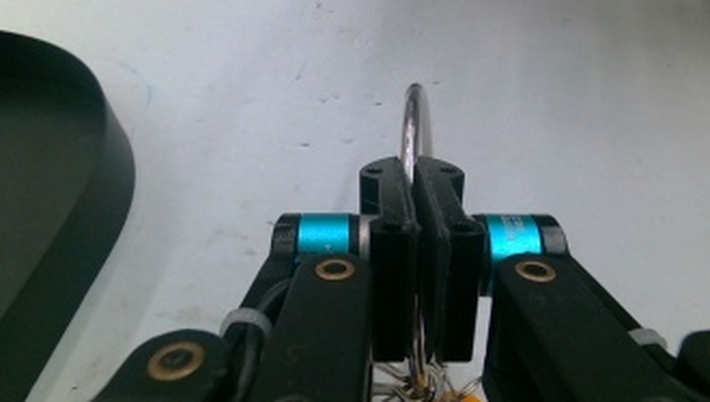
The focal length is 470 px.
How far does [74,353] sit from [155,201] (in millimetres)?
63

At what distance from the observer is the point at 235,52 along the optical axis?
24.4 cm

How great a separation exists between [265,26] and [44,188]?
13.6 centimetres

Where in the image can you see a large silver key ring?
[416,123]

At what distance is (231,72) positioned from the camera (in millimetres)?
236

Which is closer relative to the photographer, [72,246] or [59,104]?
[72,246]

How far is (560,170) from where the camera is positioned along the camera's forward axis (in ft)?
0.67

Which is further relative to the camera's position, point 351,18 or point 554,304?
point 351,18

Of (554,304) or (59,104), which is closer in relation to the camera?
(554,304)

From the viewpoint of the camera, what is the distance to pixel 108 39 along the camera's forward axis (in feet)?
0.82

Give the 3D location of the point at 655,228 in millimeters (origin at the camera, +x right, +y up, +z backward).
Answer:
(123, -11, -188)

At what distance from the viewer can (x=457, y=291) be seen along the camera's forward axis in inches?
3.26

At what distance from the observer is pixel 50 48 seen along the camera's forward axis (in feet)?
0.66

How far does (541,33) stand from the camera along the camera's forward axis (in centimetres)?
25.8

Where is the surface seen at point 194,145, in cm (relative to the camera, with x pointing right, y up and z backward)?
(-7.1, 2.5, -20.9)

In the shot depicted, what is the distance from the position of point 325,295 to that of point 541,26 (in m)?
0.25

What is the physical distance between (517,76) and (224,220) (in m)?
0.16

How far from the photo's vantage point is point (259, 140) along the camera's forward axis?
0.21m
